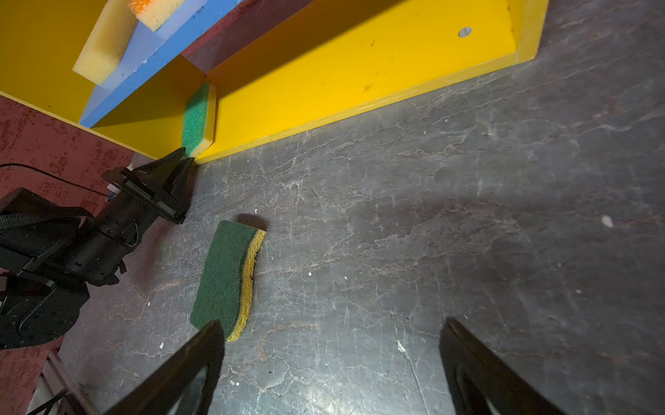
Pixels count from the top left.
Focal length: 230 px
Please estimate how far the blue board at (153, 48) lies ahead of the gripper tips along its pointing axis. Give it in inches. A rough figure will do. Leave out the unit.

7

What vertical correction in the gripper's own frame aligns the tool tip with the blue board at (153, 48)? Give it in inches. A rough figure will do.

4 up

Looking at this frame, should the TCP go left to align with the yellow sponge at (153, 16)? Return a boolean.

true

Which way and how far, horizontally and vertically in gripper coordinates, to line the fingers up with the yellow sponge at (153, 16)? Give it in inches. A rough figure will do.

6 to the left / 5 up

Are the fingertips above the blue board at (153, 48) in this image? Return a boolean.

false

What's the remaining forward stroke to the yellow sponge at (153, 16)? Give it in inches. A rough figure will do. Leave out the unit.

7

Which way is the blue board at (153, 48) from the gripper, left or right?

left

